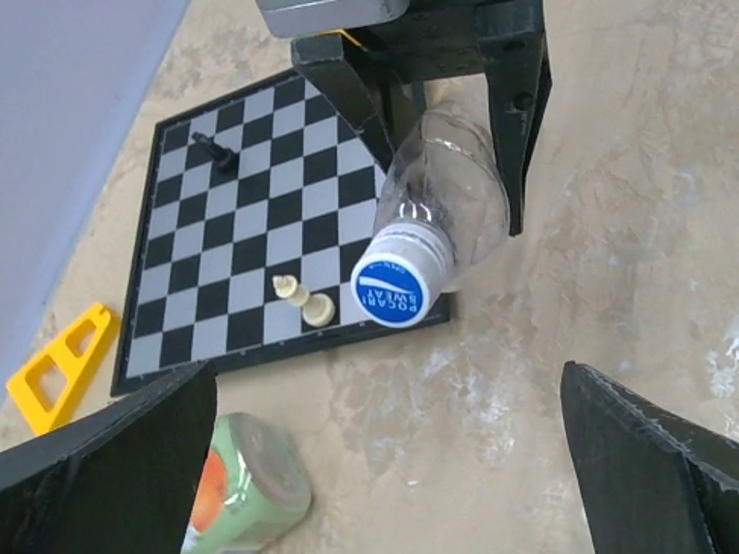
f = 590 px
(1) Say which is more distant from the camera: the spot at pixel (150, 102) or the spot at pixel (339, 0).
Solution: the spot at pixel (150, 102)
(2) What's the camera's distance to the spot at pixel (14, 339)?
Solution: approximately 663mm
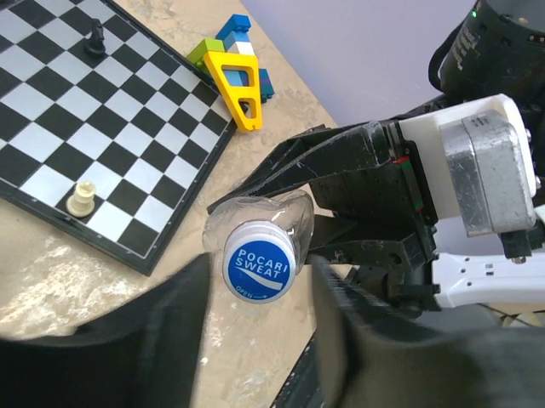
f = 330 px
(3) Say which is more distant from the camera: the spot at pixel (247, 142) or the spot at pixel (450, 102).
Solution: the spot at pixel (247, 142)
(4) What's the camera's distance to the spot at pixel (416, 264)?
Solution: approximately 183mm
